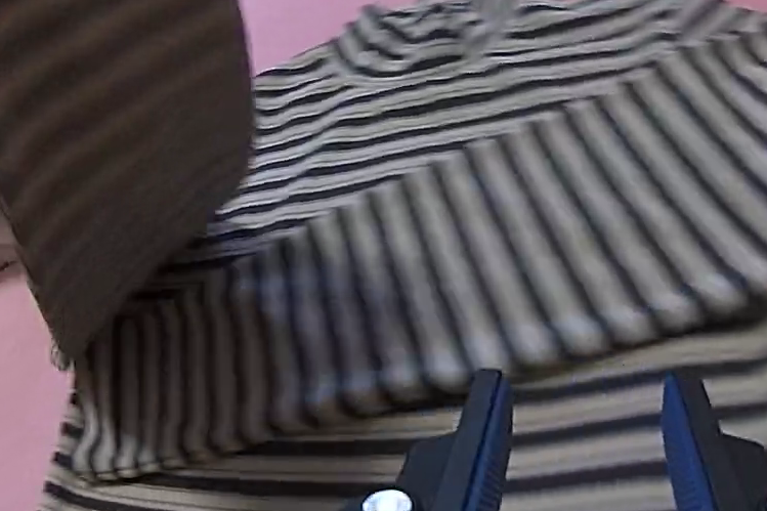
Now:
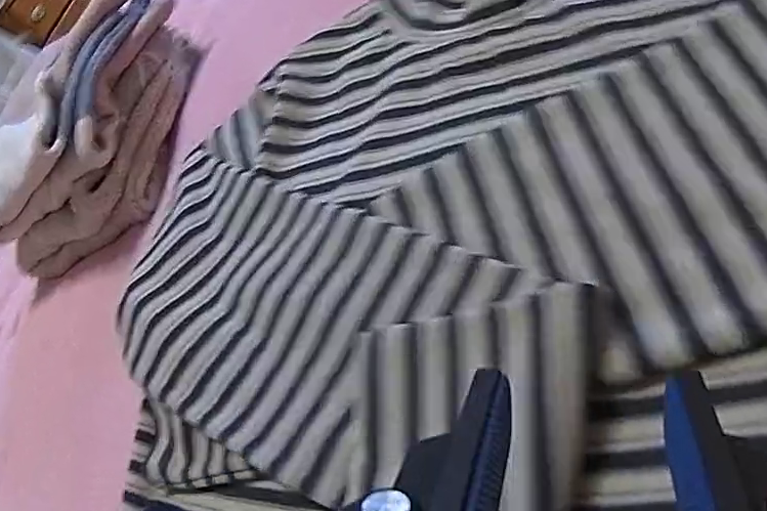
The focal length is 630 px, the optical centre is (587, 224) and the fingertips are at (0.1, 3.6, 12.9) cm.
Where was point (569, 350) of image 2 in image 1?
[498, 347]
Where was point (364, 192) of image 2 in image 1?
[304, 212]
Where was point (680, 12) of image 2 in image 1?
[599, 75]
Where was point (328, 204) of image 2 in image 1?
[269, 221]
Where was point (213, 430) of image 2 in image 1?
[146, 422]
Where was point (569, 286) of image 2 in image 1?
[496, 291]
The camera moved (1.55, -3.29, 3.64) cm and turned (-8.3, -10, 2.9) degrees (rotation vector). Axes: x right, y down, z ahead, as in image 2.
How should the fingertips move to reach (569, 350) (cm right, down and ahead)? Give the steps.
In image 1: (498, 347)
Lens distortion: small
Corrected for the turn = (498, 347) rotated by (8.3, 10, -2.9) degrees = (613, 255)
Shift in y = 255 - 350 = -95 px
Pixels from centre = 255 - 224 = 31 px
Depth = (focal length · move down - pixels from centre · move ahead) / shift = (630 · (-3.29) - 31 · 3.64) / (-95) = (-2072.7 - 112.84) / (-95) = -2185.54 / (-95) = 23.0 cm
Right of the camera = (x - centre x) · depth / focal length = (569 - 587) · 23.0 / 630 = -0.7 cm
Down from the camera = (y - centre y) · depth / focal length = (350 - 224) · 23.0 / 630 = 4.6 cm
From the fingertips = (right, down, depth) - fingertips = (-0.7, 4.6, 23.0) - (0.1, 3.6, 12.9) = (-0.8, 1.0, 10.1) cm
Is that point where the fingertips would close? no
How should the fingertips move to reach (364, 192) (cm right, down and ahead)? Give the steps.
In image 1: (304, 212)
Lens distortion: too large to triangulate
Depth ≈ 31.4 cm
Right of the camera ≈ -11.6 cm
Down from the camera ≈ -1.7 cm
From the fingertips = (right, down, depth) - fingertips = (-11.6, -1.7, 31.4) - (0.1, 3.6, 12.9) = (-11.7, -5.3, 18.5) cm
Is that point where the fingertips would close? no
